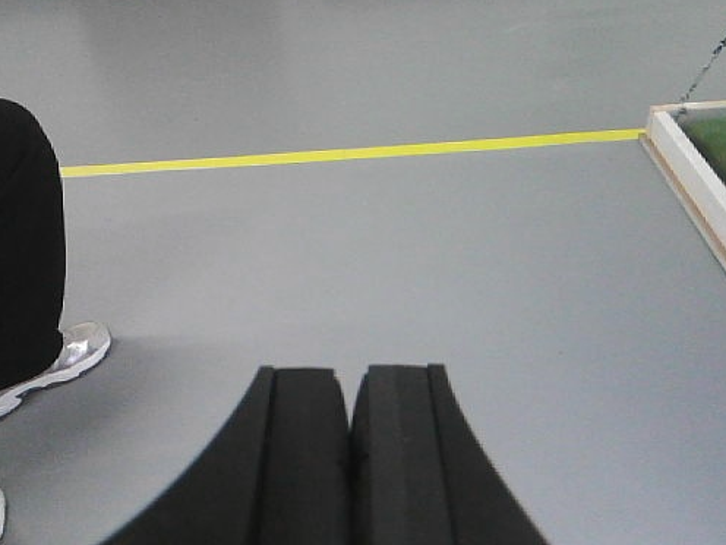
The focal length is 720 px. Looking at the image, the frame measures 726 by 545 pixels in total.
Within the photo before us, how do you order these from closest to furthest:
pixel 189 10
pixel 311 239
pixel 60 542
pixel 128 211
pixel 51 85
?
pixel 60 542 → pixel 311 239 → pixel 128 211 → pixel 51 85 → pixel 189 10

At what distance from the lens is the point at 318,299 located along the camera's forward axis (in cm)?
146.8

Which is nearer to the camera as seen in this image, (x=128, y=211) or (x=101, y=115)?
(x=128, y=211)

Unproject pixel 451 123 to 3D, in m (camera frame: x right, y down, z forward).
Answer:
(0.245, -0.411, 1.992)

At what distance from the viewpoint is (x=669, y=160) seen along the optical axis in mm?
1683

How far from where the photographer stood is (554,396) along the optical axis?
1233 millimetres

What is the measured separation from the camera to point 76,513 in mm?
1137

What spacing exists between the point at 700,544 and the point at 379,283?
72.2 cm

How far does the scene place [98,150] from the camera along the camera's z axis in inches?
80.81

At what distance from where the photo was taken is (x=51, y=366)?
1.318 m

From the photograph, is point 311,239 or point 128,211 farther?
point 128,211

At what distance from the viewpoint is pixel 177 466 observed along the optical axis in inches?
46.40

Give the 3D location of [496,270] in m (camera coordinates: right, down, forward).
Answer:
(0.274, -0.005, 1.492)

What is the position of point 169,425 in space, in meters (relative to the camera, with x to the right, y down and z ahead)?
(-0.330, 0.260, 1.253)

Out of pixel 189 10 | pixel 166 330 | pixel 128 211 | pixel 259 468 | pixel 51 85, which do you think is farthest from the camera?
pixel 189 10

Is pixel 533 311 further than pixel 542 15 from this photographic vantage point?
No

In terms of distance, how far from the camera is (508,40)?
94.94 inches

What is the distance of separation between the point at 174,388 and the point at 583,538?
0.717 meters

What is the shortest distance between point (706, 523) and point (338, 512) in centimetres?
109.2

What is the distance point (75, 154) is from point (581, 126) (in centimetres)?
140.1

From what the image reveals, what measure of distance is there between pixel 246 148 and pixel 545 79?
2.998 ft

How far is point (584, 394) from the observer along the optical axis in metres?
1.230
